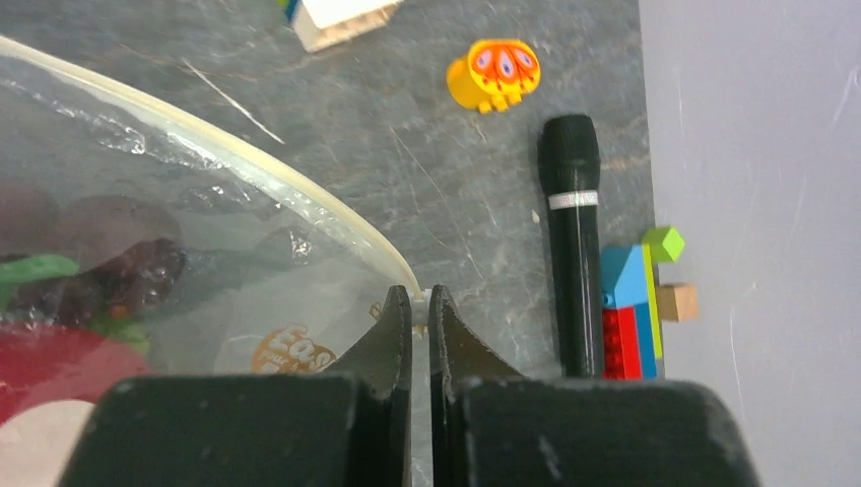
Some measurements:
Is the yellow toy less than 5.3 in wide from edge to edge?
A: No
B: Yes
B
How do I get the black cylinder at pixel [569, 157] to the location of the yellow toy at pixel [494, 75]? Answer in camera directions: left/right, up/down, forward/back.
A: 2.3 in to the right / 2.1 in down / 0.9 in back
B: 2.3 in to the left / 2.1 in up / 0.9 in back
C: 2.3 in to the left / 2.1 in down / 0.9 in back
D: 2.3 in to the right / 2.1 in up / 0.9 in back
B
